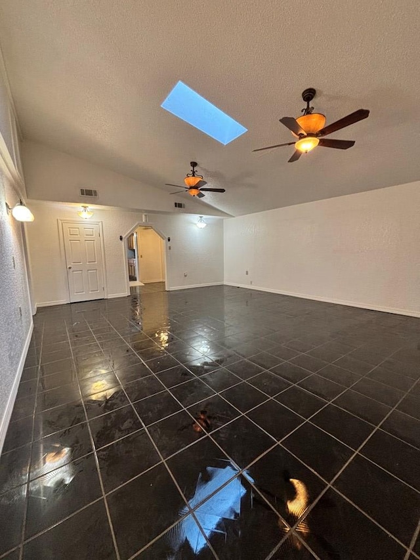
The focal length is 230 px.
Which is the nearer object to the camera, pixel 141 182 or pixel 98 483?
pixel 98 483

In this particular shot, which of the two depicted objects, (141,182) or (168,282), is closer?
(141,182)

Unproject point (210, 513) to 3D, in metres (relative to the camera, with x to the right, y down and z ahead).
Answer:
(0.00, 1.14, 1.14)

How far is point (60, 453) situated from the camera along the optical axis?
1510 millimetres

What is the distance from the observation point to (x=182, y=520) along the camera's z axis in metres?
1.12

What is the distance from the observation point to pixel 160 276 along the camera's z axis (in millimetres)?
9523

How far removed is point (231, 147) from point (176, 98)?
1093 mm

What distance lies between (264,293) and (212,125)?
4425 millimetres

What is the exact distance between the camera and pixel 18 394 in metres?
2.15

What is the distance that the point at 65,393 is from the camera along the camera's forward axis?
2154 mm

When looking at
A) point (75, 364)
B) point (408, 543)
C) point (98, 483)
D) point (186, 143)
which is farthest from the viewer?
point (186, 143)

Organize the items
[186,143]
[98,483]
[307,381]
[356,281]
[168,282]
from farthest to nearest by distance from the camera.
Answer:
[168,282]
[356,281]
[186,143]
[307,381]
[98,483]

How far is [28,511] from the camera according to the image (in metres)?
1.17

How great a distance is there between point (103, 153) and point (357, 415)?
222 inches

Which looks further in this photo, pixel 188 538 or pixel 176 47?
pixel 176 47

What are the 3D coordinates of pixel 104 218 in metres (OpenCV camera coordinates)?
(-2.74, -1.59, 6.10)

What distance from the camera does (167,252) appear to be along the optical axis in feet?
23.6

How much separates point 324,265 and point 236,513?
17.4ft

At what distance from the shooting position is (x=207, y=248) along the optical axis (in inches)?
315

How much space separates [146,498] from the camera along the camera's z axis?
1.22 metres

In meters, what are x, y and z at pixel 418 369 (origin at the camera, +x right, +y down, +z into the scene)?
(2.19, 0.94, 2.46)

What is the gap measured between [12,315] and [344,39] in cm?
405

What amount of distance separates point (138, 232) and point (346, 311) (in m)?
7.52
